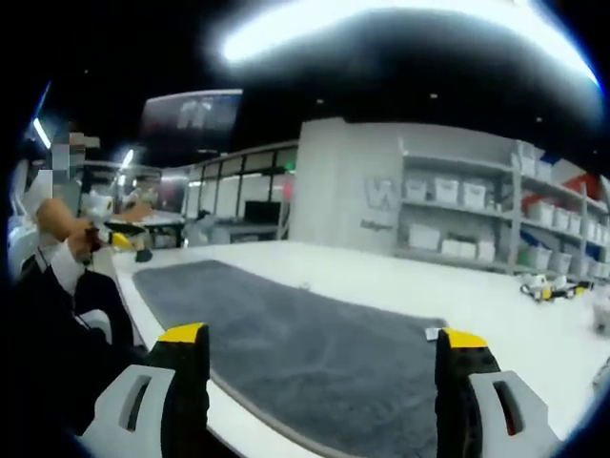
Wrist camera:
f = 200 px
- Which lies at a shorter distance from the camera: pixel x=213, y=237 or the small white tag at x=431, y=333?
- the small white tag at x=431, y=333
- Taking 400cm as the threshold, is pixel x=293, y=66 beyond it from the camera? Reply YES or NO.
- NO
